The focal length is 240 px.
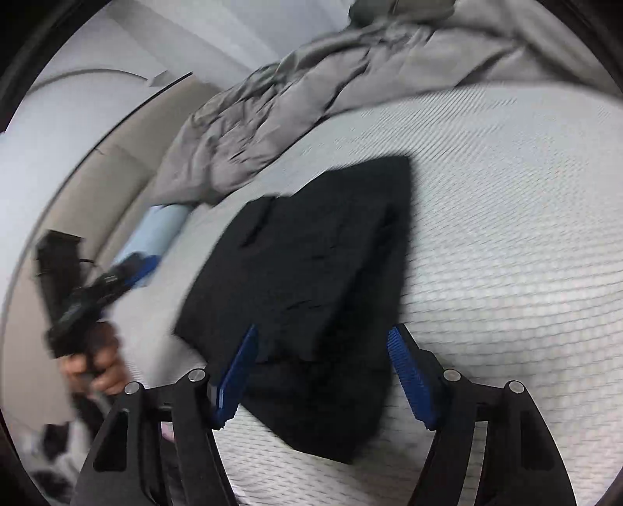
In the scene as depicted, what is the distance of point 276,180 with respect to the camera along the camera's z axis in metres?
0.485

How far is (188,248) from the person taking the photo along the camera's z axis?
2.108 feet

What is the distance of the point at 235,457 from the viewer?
0.159 metres

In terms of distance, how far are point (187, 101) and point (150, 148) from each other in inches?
24.36

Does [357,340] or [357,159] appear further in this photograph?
[357,159]

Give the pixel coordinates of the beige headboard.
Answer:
[117,187]

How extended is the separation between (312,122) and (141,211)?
117.1 centimetres

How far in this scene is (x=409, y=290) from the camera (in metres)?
0.163

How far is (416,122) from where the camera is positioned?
28.0 centimetres

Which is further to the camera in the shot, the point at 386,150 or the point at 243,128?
the point at 243,128

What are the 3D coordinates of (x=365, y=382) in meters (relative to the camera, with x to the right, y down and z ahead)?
(0.031, 0.077, 0.140)

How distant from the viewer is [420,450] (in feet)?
0.316

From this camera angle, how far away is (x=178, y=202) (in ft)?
2.994

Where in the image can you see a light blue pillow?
[152,237]

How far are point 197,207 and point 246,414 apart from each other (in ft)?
3.143

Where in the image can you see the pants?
(311,264)

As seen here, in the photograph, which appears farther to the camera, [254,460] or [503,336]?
[254,460]

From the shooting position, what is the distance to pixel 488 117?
0.642ft

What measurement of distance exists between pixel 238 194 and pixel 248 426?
578mm

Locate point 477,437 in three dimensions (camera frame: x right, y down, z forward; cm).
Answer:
(8.8, 9.5, 8.3)
